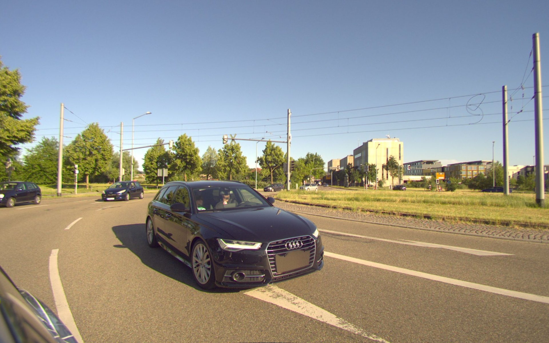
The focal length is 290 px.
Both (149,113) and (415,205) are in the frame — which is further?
(149,113)

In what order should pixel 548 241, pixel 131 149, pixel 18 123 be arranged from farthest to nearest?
pixel 131 149
pixel 18 123
pixel 548 241

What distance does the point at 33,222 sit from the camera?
10.2 m

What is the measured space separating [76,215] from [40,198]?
31.5ft

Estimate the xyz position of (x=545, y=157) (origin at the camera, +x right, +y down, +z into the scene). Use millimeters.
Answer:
(13485, -623, 13955)

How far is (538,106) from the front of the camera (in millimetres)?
14214

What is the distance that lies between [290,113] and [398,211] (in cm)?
2029

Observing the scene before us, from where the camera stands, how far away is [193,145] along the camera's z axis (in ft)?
156

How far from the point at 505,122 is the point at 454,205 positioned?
12.6 m

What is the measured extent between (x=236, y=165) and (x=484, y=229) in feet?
155

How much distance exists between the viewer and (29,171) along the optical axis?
56803 mm

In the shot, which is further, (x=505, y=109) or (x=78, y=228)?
(x=505, y=109)

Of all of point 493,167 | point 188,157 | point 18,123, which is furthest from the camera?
point 493,167

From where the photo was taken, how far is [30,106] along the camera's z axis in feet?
76.7

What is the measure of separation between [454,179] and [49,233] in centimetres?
8281

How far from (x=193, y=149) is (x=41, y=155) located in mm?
35723

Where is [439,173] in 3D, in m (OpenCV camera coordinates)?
(39.94, 0.68, 67.34)

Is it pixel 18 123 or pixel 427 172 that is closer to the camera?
pixel 18 123

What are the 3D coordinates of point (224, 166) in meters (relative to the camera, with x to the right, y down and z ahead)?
(-8.76, -0.79, 54.56)

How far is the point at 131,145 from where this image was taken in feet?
122

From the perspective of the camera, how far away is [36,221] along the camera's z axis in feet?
34.3

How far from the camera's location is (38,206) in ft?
56.7

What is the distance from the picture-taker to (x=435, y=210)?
11.5 metres
